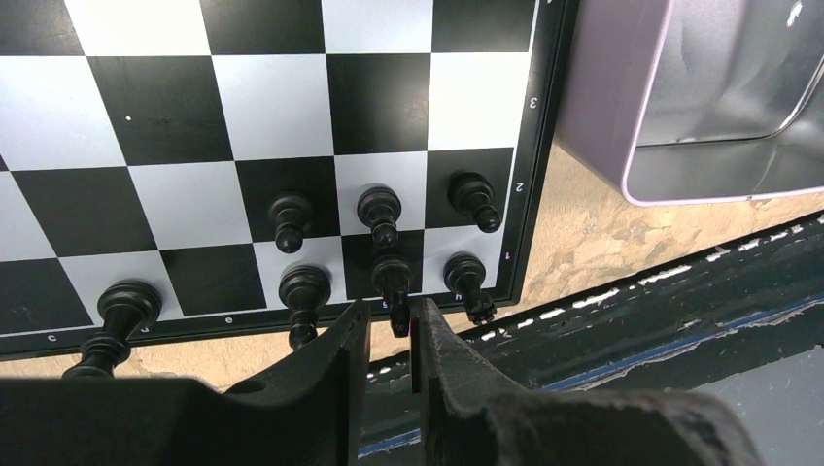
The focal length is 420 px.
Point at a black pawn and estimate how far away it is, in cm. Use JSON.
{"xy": [470, 188], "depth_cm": 14.9}
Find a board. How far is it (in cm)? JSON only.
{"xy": [189, 106], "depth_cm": 12.2}
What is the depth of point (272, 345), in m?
0.200
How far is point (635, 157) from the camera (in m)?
0.166
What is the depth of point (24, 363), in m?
0.179
